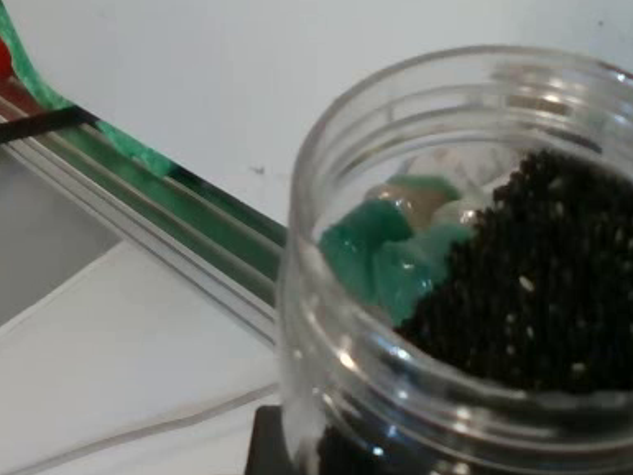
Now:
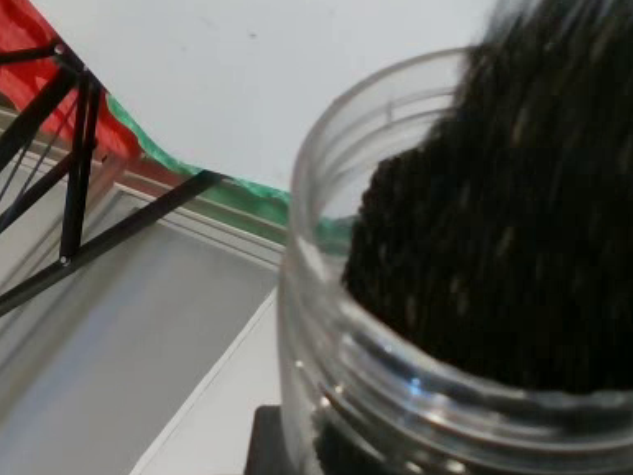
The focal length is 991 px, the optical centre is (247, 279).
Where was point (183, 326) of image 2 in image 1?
[4, 261]
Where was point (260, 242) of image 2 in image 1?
[109, 200]
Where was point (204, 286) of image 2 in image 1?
[37, 228]
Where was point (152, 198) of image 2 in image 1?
[6, 120]
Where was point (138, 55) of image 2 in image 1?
out of view
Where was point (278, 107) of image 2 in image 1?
[173, 58]
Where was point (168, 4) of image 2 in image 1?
out of view
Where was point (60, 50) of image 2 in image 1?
out of view
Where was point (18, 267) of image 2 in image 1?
out of view
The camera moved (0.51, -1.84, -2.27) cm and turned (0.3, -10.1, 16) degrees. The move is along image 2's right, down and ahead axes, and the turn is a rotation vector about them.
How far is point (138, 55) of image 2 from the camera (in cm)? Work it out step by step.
Match in image 1: out of view, so can't triangulate
Estimated depth ~ 67.9 cm
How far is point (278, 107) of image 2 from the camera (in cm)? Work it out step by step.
Match in image 1: (173, 58)
Lens distortion: small
With the camera's turn undone = (173, 58) rotated by (-0.3, 10.1, -16) degrees = (289, 69)
Shift in y = 69 - 107 = -38 px
Pixels from centre = 69 - 279 = -210 px
Depth = (focal length * move down - pixels from centre * move ahead) / shift = (991 * (-1.84) - (-210) * (-2.27)) / (-38) = (-1823.44 - 476.7) / (-38) = -2300.14 / (-38) = 60.5 cm
